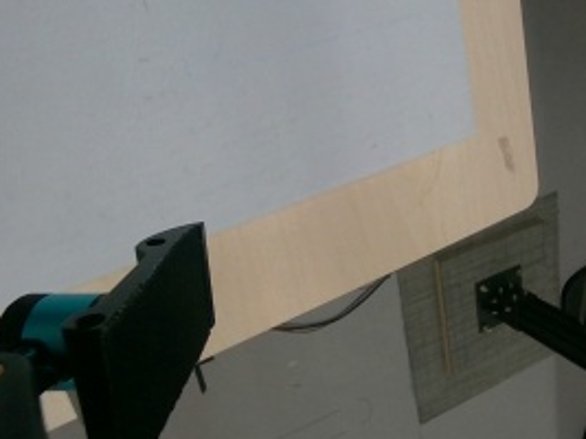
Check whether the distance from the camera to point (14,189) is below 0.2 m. no
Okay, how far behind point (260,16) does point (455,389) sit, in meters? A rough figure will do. 1.10 m
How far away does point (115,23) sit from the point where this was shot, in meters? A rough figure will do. 0.35 m
